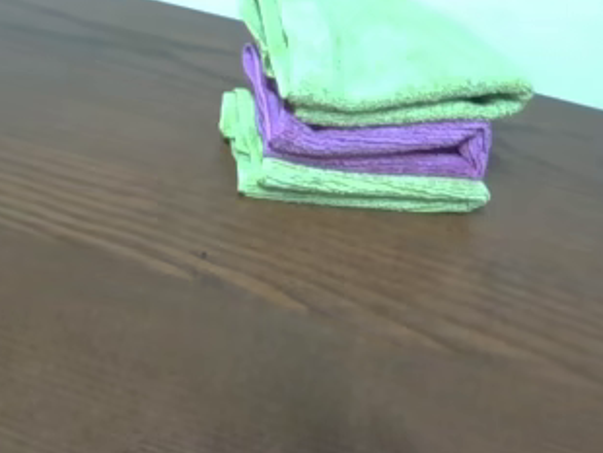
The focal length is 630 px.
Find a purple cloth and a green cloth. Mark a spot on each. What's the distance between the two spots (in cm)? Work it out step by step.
Purple cloth: at (440, 148), depth ≈ 37.6 cm
Green cloth: at (374, 63), depth ≈ 35.2 cm
Difference across the image ≈ 6.0 cm
Depth difference = 37.6 − 35.2 = 2.4 cm
Total distance = √(difference across the image² + depth difference²) = √(6.0² + 2.4²) = 6.5 cm
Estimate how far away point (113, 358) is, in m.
0.286
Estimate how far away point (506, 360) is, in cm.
32.1
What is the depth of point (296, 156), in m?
0.362
